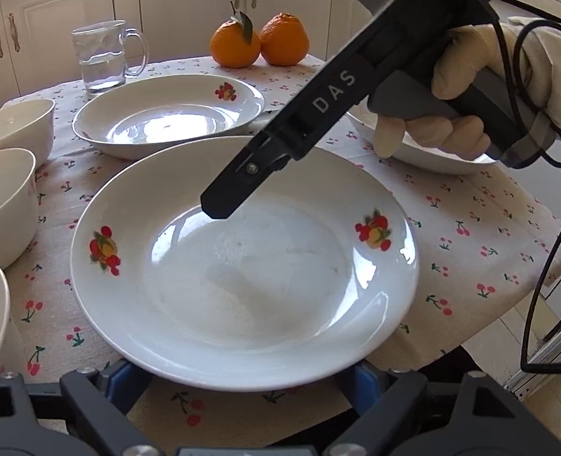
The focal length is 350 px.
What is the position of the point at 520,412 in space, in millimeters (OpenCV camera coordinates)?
(61, 42, 63)

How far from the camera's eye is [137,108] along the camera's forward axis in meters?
0.349

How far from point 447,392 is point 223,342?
98 mm

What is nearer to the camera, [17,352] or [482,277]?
[17,352]

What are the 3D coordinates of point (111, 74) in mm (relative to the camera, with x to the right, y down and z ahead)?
(-226, -219, 415)

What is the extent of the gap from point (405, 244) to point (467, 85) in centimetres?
9.1

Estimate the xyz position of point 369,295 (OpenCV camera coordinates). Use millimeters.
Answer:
(43, 31, 162)

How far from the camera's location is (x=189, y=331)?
0.498ft

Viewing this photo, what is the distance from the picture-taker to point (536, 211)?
0.293 meters

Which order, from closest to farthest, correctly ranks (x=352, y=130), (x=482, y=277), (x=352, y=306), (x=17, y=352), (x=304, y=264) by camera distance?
(x=17, y=352)
(x=352, y=306)
(x=304, y=264)
(x=482, y=277)
(x=352, y=130)

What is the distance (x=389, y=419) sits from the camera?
0.069 meters

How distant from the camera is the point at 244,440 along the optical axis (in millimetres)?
126

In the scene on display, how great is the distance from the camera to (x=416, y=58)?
6.08 inches

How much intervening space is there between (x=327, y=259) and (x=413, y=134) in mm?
88

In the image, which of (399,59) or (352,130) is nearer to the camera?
(399,59)

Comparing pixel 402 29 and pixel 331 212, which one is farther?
pixel 331 212

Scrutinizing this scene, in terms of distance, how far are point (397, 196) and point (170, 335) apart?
207mm

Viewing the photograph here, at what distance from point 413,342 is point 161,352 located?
0.126 metres

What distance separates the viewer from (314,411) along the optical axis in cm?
13.9

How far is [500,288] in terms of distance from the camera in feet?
0.672

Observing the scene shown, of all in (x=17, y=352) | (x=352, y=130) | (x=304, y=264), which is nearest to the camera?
(x=17, y=352)

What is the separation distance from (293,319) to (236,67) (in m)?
0.465

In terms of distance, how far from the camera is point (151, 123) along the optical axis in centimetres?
33.9
